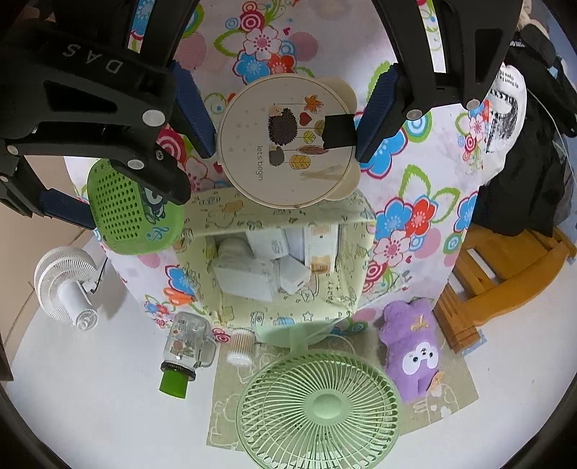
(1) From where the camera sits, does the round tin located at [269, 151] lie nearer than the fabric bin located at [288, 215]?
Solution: yes
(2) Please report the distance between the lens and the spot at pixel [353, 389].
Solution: From the lens, the spot at pixel [353, 389] is about 8.0 inches away.
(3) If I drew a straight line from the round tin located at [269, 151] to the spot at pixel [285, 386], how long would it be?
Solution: Going straight from the round tin located at [269, 151] to the spot at pixel [285, 386] covers 10.4 inches.
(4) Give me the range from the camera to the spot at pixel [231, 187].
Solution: The distance between the lens and the spot at pixel [231, 187] is 10.2 inches.
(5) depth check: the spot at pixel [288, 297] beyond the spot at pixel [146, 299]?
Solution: no
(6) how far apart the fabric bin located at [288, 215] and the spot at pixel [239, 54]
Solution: The actual distance between the fabric bin located at [288, 215] and the spot at pixel [239, 54] is close to 7.3 inches.
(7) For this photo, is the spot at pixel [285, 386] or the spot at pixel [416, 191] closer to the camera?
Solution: Of the spot at pixel [285, 386] and the spot at pixel [416, 191], the one in front from the camera's view is the spot at pixel [285, 386].
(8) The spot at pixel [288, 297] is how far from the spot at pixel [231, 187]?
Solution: The distance from the spot at pixel [231, 187] to the spot at pixel [288, 297] is 6.5 inches.
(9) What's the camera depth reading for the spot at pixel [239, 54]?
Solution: From the lens, the spot at pixel [239, 54] is about 7.5 inches away.
